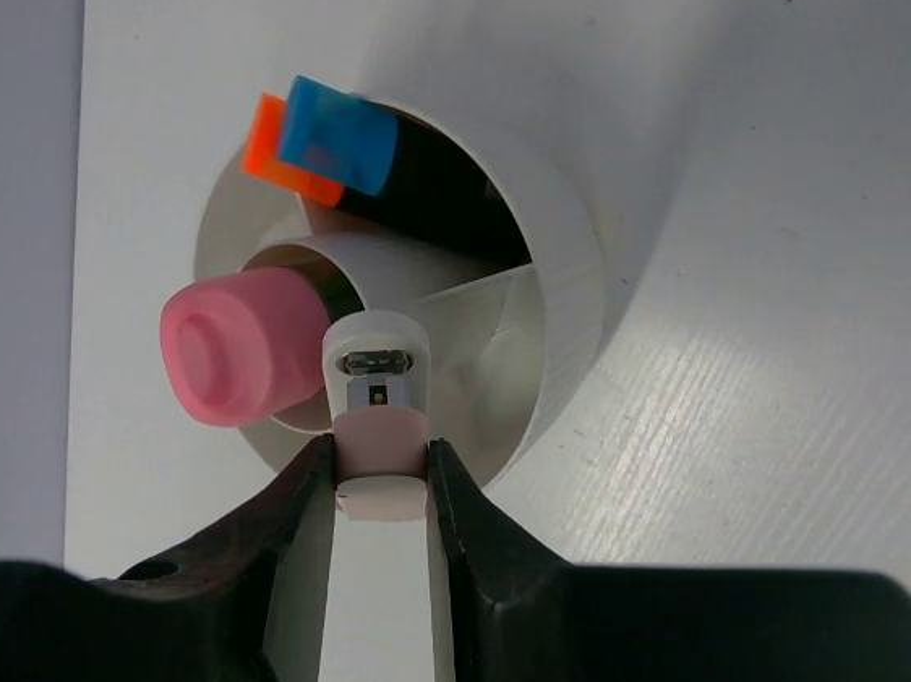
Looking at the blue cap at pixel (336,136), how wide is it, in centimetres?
3.4
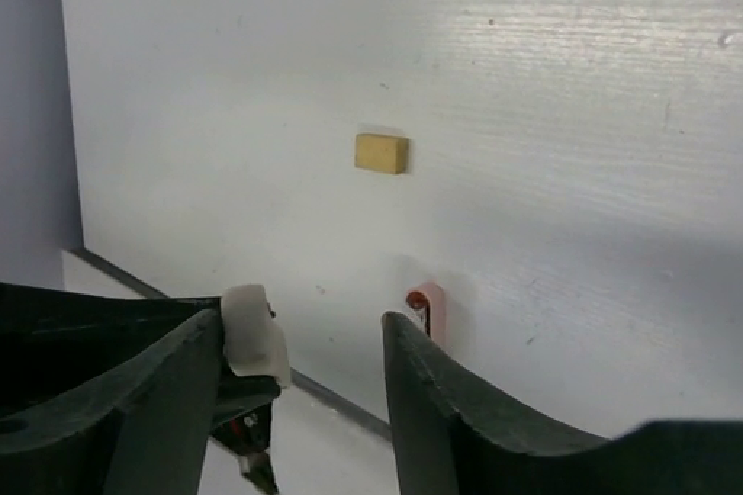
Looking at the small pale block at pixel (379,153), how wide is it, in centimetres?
2.2
